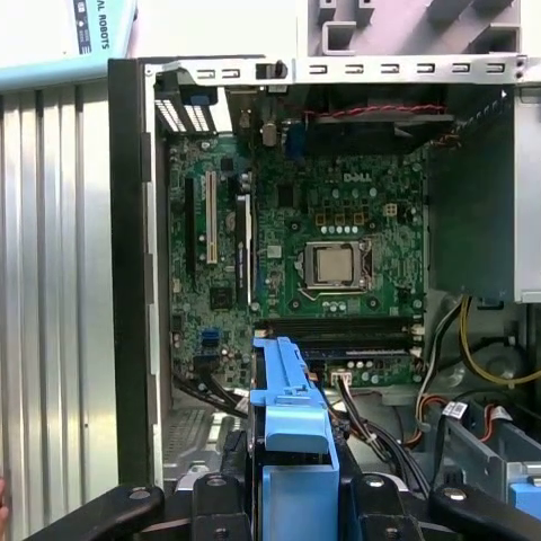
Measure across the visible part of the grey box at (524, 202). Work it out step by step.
True size ≈ 13.6 cm
Opposite edges: (524, 90), (524, 301)
Apparent size = 301 − 90 = 211 px
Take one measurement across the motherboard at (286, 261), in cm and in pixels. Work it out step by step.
True size ≈ 24.2 cm
Opposite edges: (171, 261), (423, 261)
Apparent size = 423 − 171 = 252 px
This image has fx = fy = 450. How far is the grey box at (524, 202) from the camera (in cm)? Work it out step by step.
Distance from the camera = focal length × true size / apparent size = 450 × 13.6 / 211 = 29.0 cm
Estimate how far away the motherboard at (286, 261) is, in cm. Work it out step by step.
Distance from the camera = focal length × true size / apparent size = 450 × 24.2 / 252 = 43.2 cm
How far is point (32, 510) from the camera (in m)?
0.459
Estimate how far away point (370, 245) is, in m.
0.425
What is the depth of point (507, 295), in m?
0.297
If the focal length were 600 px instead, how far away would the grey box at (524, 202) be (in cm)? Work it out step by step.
Distance from the camera = focal length × true size / apparent size = 600 × 13.6 / 211 = 38.7 cm
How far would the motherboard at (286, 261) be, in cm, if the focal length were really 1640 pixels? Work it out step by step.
Distance from the camera = focal length × true size / apparent size = 1640 × 24.2 / 252 = 157.5 cm
